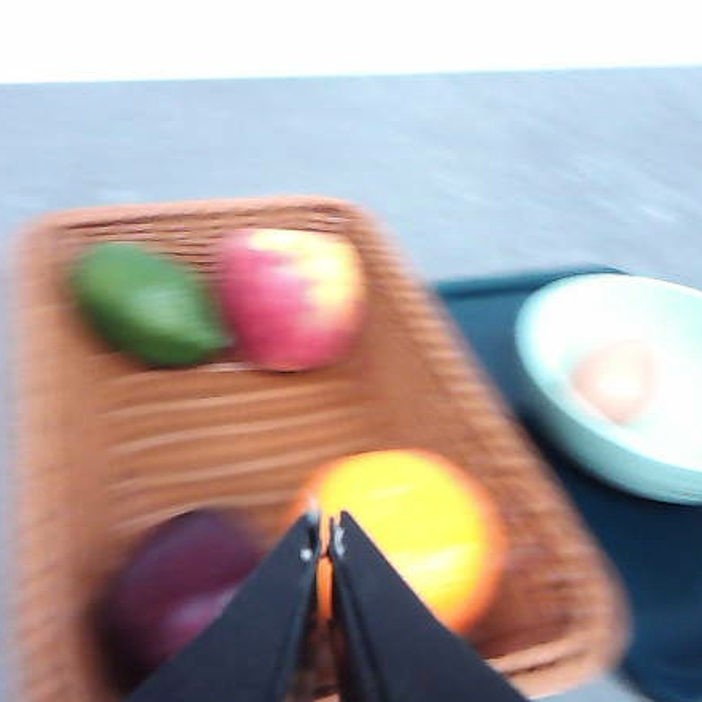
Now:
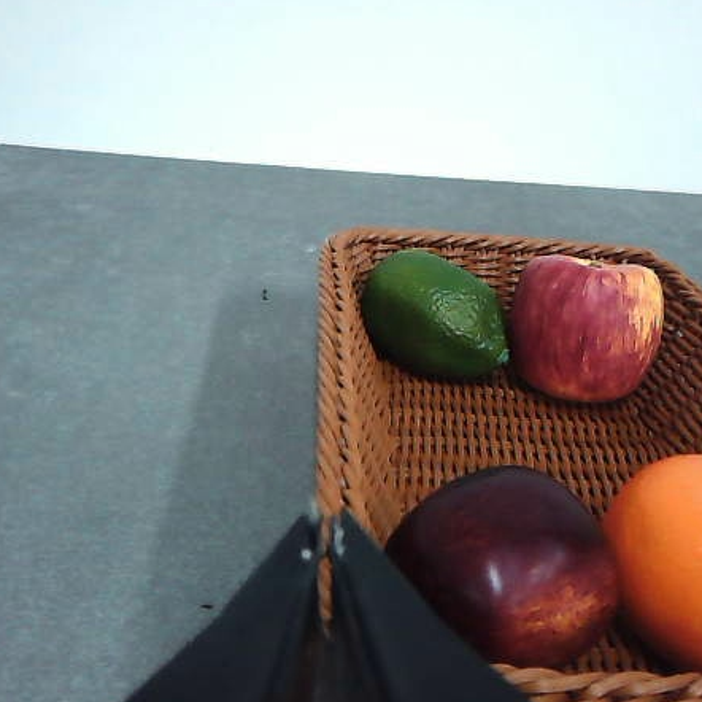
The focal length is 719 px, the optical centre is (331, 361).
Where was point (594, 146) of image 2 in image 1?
[321, 33]
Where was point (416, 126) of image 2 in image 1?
[128, 25]
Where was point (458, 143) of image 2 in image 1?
[178, 41]
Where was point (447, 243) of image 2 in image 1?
[152, 216]
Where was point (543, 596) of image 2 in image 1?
hidden
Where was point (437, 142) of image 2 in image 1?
[155, 41]
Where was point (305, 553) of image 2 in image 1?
on the gripper
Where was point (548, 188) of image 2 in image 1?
[282, 81]
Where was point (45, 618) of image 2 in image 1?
out of view
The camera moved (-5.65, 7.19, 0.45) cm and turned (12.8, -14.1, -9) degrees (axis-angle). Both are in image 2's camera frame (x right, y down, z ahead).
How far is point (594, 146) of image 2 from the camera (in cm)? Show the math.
In image 1: (321, 33)
Lens distortion: small
Without the rotation = (321, 33) rotated by (-12.8, 14.1, 9) degrees = (533, 220)
Disparity in y = 220 − 146 = 74 px
Pixels from centre = 220 − 361 = -141 px
Depth = (focal length × move down − pixels from centre × move ahead) / disparity = (719 × 7.19 − (-141) × 0.45) / 74 = (5169.61 − (-63.45)) / 74 = 5233.06 / 74 = 70.7 cm
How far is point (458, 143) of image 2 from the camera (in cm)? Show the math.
In image 1: (178, 41)
Lens distortion: small
Without the rotation = (178, 41) rotated by (-12.8, 14.1, 9) degrees = (397, 217)
Disparity in y = 217 − 143 = 74 px
Pixels from centre = 217 − 361 = -144 px
Depth = (focal length × move down − pixels from centre × move ahead) / disparity = (719 × 7.19 − (-144) × 0.45) / 74 = (5169.61 − (-64.8)) / 74 = 5234.41 / 74 = 70.7 cm
